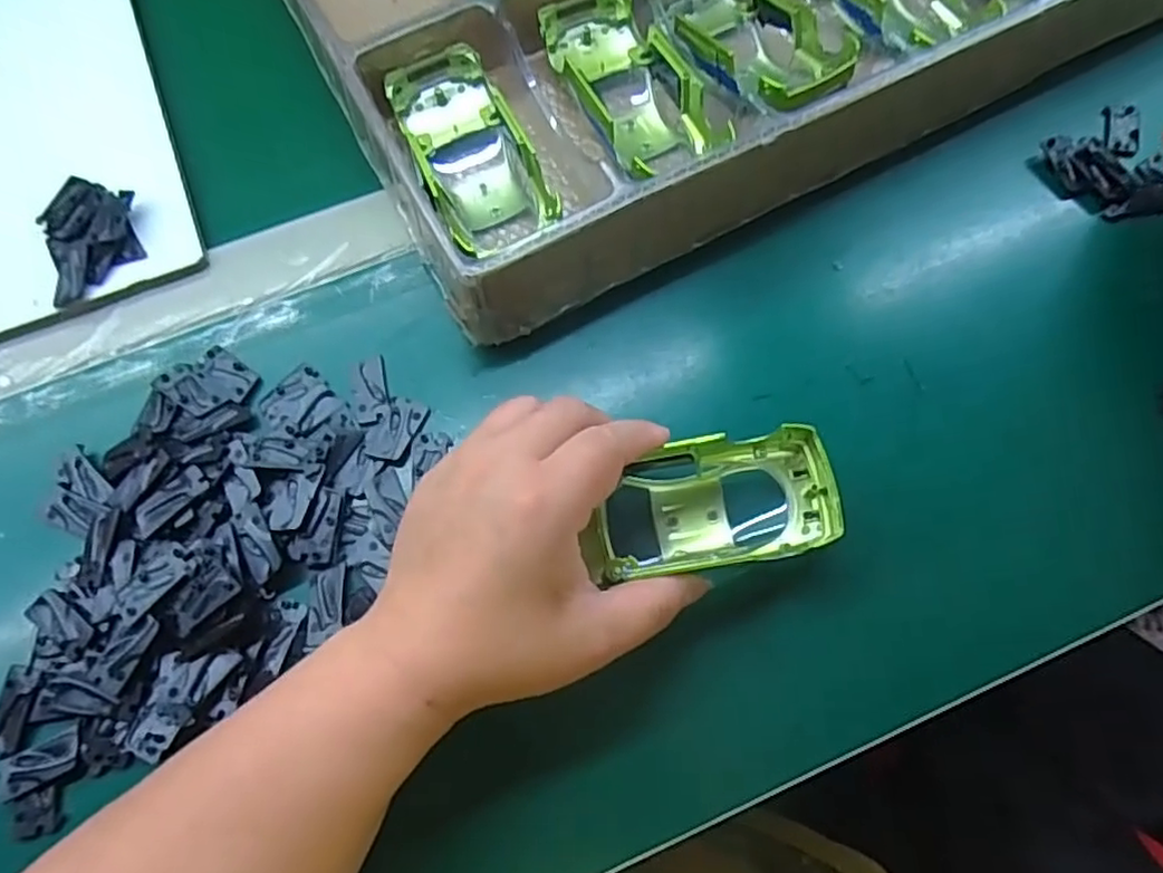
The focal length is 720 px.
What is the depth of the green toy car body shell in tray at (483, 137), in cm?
36.6
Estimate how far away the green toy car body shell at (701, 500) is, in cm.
31.0
